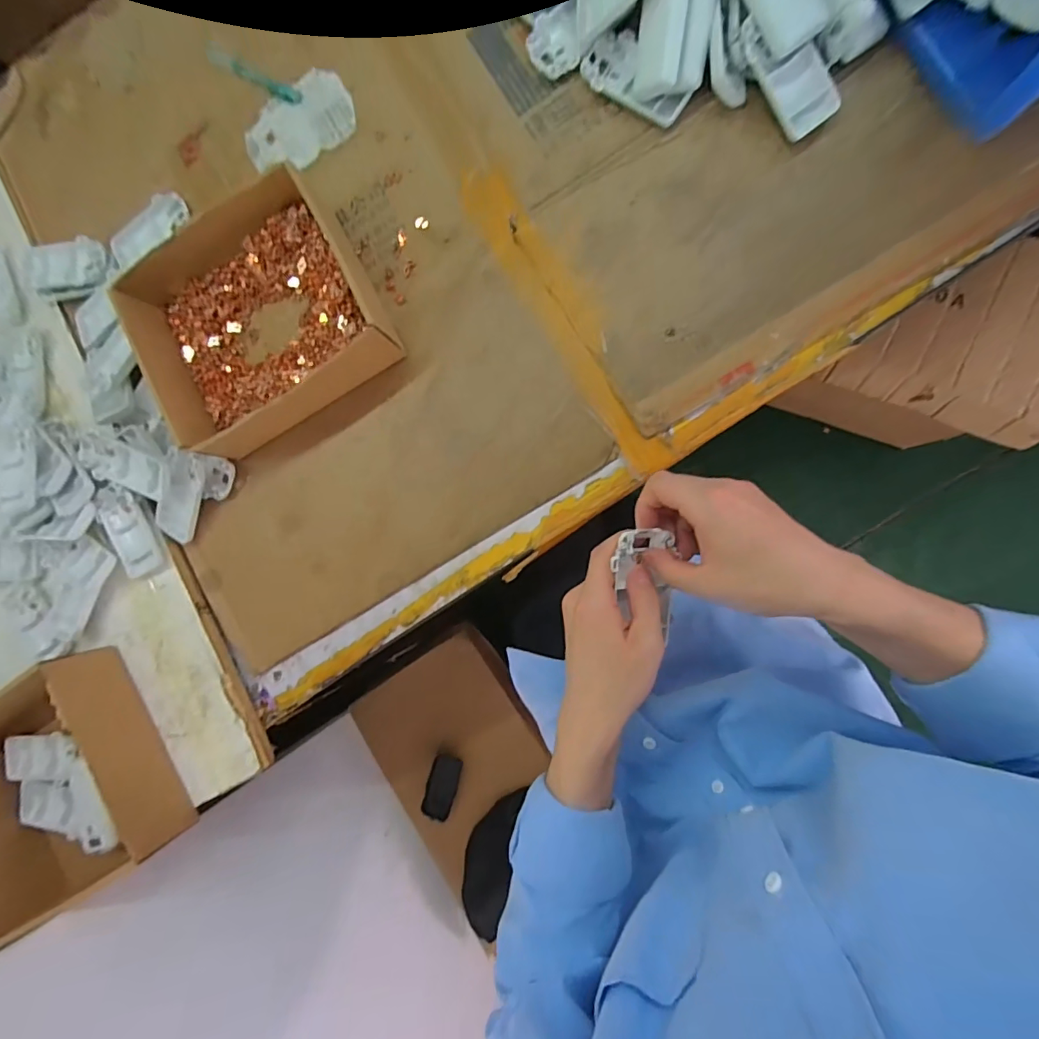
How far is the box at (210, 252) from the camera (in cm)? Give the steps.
Opposite edges: (149, 385), (355, 255)
Actual span across the line of sight ≈ 22.7 cm
Apparent span = sqrt((355 - 149)^2 + (385 - 255)^2) = 244 px
Focal length ≈ 490 px
Distance = focal length * actual span / apparent span = 490 * 22.7 / 244 = 45.6 cm
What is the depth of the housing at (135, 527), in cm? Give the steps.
Opposite edges: (107, 485), (154, 574)
Actual span across the line of sight ≈ 10.4 cm
Apparent span = sqrt((154 - 107)^2 + (574 - 485)^2) = 101 px
Distance = focal length * actual span / apparent span = 490 * 10.4 / 101 = 50.5 cm
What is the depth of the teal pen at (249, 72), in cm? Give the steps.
Opposite edges: (208, 53), (301, 101)
Actual span across the line of sight ≈ 10.7 cm
Apparent span = sqrt((301 - 208)^2 + (101 - 53)^2) = 105 px
Distance = focal length * actual span / apparent span = 490 * 10.7 / 105 = 49.9 cm
